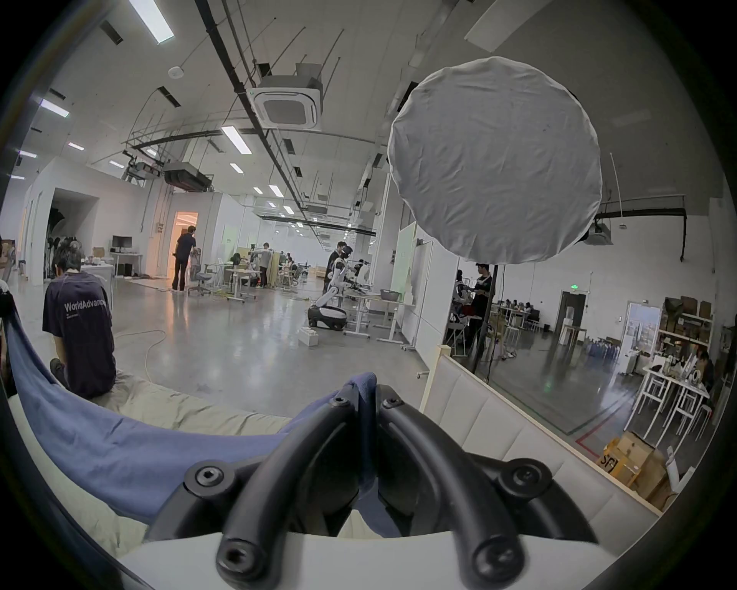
measured depth of point (482, 132) (metres) = 0.5
distance from camera to point (493, 347) (metres) = 3.6
camera range to point (429, 291) (metres) = 3.1
measured depth of point (217, 254) (metres) = 5.6
point (263, 263) depth (metres) = 6.1
